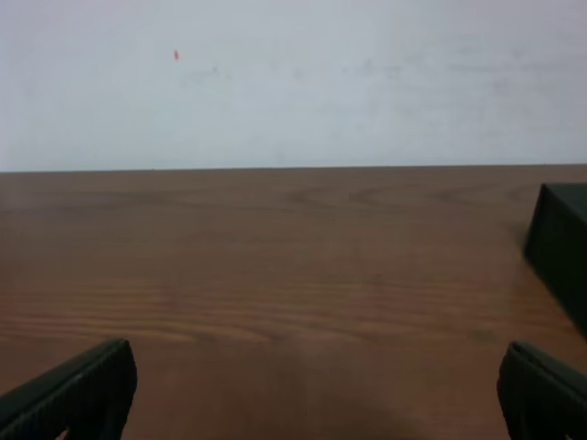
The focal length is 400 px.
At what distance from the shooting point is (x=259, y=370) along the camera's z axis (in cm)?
29.8

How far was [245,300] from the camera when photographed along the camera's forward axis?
0.366 metres

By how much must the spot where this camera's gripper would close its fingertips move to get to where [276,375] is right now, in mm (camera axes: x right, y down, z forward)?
(-16, 81, 198)

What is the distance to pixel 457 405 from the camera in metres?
0.264

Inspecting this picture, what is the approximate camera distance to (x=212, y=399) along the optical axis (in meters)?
0.280

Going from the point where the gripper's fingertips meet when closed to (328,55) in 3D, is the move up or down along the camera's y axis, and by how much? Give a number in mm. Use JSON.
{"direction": "up", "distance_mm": 259}

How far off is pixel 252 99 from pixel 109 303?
345 mm

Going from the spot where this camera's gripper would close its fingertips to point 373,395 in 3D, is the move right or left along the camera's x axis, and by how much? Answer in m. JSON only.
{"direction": "right", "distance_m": 0.053}

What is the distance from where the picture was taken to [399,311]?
343mm

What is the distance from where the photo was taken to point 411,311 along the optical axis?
1.123 ft

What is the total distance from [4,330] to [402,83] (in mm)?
534

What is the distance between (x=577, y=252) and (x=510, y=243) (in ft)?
0.367

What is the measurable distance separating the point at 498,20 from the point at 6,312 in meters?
0.644

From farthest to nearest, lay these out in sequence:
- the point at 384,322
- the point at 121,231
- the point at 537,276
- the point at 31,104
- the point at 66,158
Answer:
the point at 66,158, the point at 31,104, the point at 121,231, the point at 537,276, the point at 384,322

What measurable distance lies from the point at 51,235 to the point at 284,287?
0.298 meters

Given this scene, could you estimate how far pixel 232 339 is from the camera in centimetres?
32.6

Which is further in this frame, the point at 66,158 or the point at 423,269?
the point at 66,158

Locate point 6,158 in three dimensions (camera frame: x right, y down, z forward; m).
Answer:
(-0.462, -0.100, 0.660)

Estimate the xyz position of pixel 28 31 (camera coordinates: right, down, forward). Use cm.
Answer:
(-36.2, -25.9, 55.9)

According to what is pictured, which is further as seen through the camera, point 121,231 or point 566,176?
point 566,176

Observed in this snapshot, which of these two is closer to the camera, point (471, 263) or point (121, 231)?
point (471, 263)

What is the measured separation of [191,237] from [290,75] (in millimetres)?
270

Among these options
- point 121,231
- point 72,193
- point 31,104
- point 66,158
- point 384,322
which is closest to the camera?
point 384,322

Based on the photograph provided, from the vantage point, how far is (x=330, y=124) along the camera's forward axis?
0.589 metres

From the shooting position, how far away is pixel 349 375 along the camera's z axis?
289 mm

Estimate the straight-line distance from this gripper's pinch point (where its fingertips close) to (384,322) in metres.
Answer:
0.254

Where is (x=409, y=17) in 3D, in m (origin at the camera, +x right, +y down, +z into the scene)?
(0.152, -0.265, 0.511)
